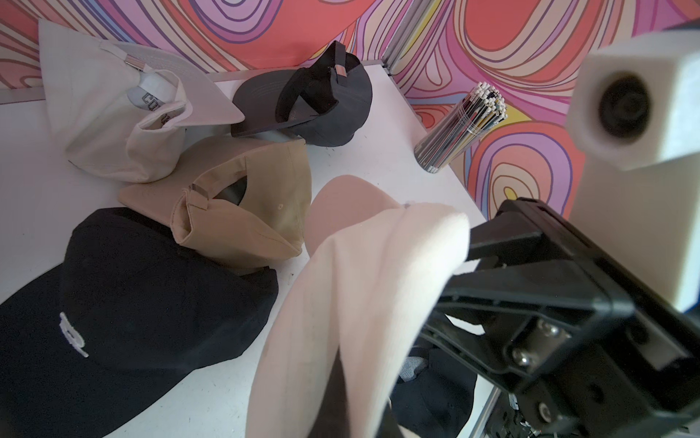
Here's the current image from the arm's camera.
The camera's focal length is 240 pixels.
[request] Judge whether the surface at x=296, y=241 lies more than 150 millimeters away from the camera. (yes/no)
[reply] Yes
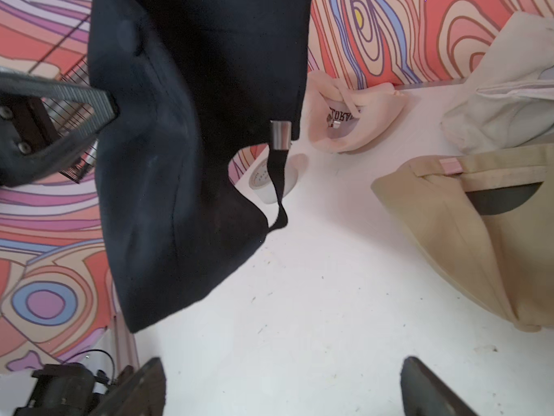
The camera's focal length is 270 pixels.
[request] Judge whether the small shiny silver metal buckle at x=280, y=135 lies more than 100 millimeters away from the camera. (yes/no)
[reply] Yes
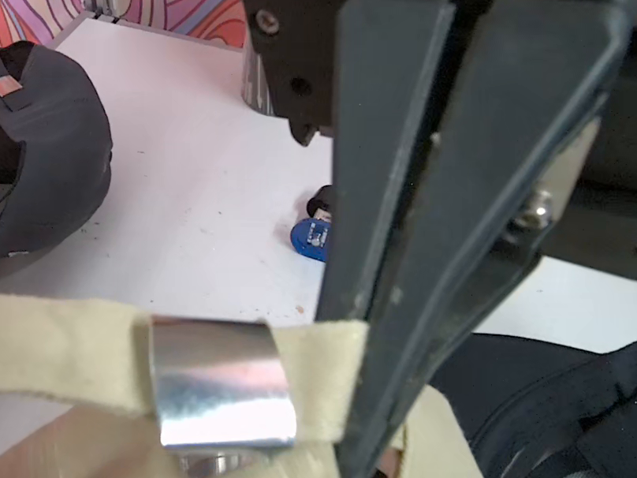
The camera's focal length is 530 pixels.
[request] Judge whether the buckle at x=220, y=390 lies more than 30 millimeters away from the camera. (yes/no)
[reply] Yes
